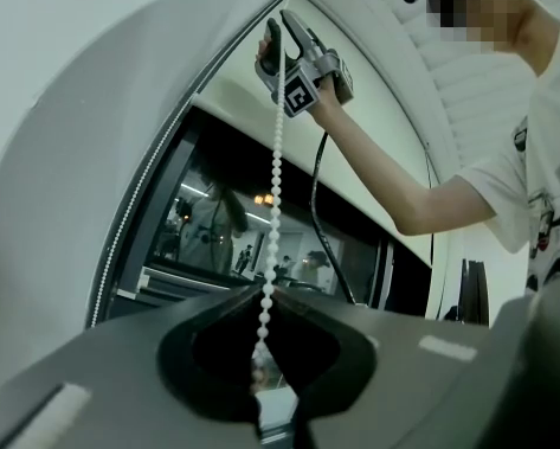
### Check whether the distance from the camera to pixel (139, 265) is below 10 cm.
no

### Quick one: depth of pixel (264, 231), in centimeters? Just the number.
41.0

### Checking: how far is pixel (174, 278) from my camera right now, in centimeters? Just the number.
29.2

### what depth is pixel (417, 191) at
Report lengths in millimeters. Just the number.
287

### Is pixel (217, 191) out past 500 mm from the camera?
no

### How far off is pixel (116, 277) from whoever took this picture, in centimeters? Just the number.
21.9

